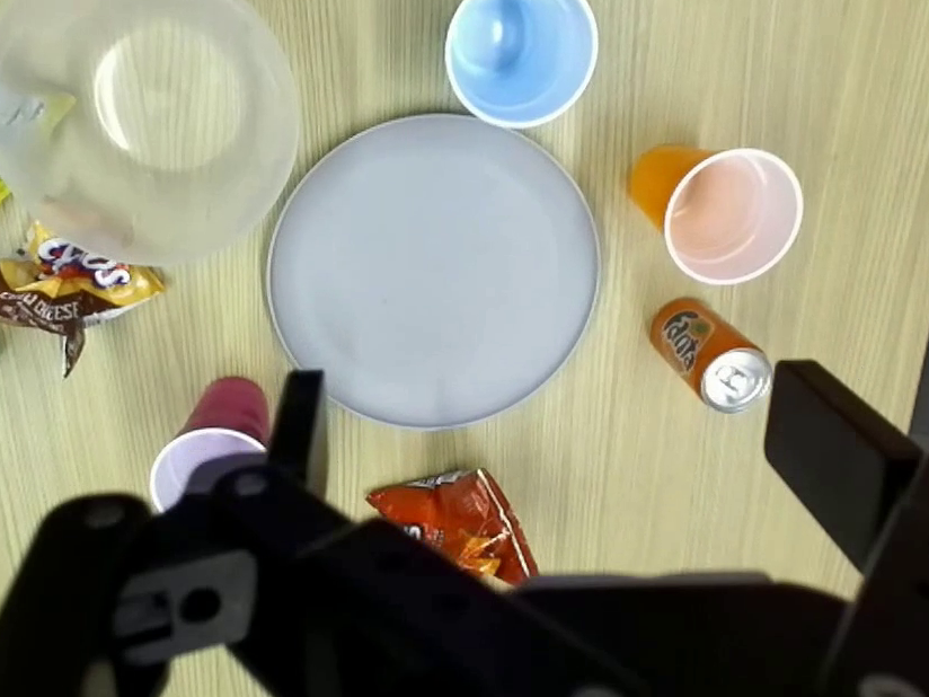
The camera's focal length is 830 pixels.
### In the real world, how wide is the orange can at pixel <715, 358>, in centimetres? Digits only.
5.6

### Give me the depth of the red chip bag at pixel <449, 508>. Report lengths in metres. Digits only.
0.723

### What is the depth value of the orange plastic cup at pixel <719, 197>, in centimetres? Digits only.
61.0

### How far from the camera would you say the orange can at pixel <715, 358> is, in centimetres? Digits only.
59.7

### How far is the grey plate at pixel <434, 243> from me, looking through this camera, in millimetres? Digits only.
653

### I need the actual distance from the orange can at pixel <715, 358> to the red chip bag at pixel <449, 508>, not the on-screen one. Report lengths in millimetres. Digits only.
262

